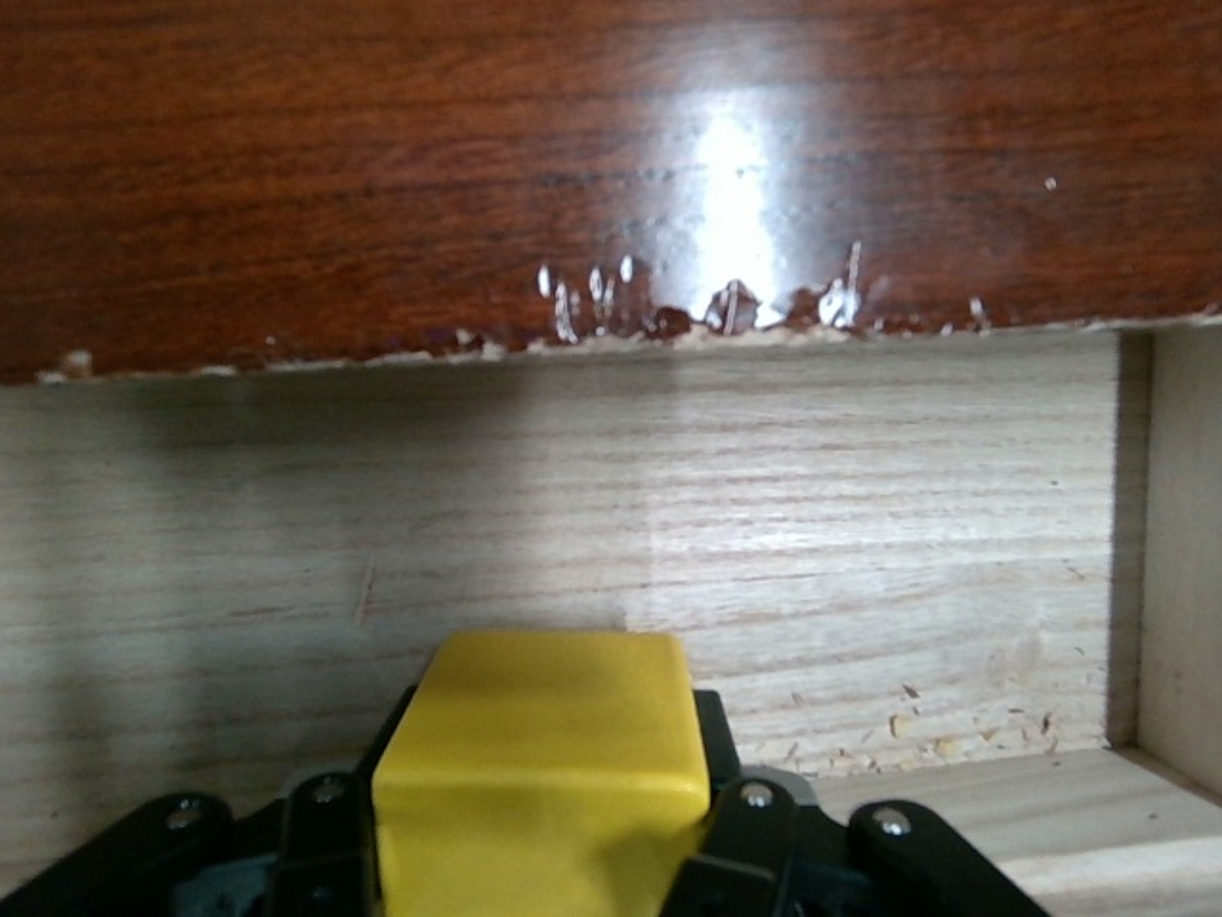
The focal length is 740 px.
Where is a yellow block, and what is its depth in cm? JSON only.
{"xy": [541, 778], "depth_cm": 10.8}
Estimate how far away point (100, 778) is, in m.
0.17
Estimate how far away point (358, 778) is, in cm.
11.8
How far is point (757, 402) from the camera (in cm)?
18.0
